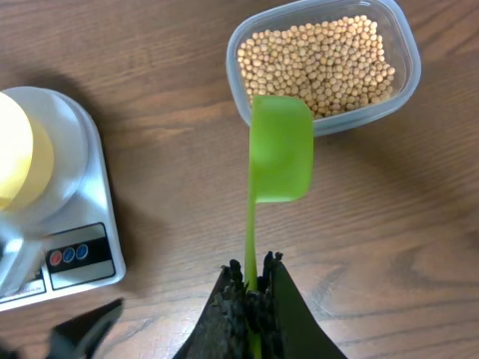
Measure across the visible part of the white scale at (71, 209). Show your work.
Physical span ~ 20.1 cm
Edges: (57, 296), (68, 98)
Span in pixels = sqrt((68 - 57)**2 + (296 - 98)**2) = 198 px
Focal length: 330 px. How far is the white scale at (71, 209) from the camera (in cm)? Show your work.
Distance = focal length * physical span / span in pixels = 330 * 20.1 / 198 = 33.5 cm
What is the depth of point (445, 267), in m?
0.314
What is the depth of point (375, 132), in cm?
33.8
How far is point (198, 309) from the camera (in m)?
0.324
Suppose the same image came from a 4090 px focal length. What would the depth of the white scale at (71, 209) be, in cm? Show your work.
Distance = focal length * physical span / span in pixels = 4090 * 20.1 / 198 = 415.2 cm
